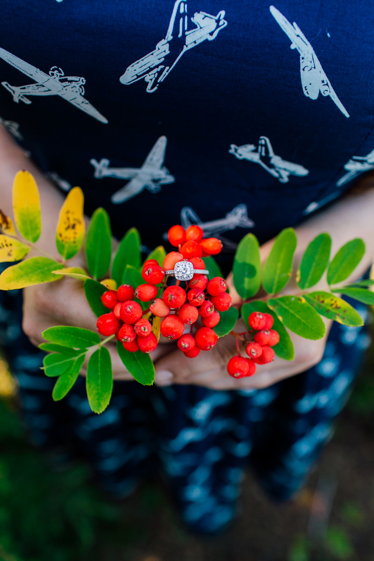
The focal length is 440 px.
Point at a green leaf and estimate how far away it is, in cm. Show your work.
Position in the image: (98, 243)
Edge pixels: (97, 278), (100, 208)
Apparent size = sqrt((100 - 97)^2 + (278 - 208)^2) = 70 px
Physical size: about 3.3 cm
Distance from the camera = focal length * physical size / apparent size = 440 * 3.3 / 70 = 20.7 cm
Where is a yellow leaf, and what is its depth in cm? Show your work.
Position in the image: (70, 224)
Edge pixels: (66, 258), (76, 187)
Apparent size = sqrt((76 - 66)^2 + (258 - 187)^2) = 72 px
Physical size: about 3.4 cm
Distance from the camera = focal length * physical size / apparent size = 440 * 3.4 / 72 = 20.8 cm
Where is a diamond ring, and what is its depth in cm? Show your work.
Position in the image: (186, 271)
Edge pixels: (165, 271), (208, 271)
Apparent size = 208 - 165 = 43 px
Physical size: about 1.7 cm
Distance from the camera = focal length * physical size / apparent size = 440 * 1.7 / 43 = 17.4 cm
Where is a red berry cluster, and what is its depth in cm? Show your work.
Position in the image: (256, 346)
Edge pixels: (239, 377), (271, 316)
Apparent size = sqrt((271 - 239)^2 + (377 - 316)^2) = 69 px
Physical size: about 3.0 cm
Distance from the camera = focal length * physical size / apparent size = 440 * 3.0 / 69 = 19.1 cm
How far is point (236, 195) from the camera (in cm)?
22.7
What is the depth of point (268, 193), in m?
0.225
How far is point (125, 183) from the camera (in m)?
0.229
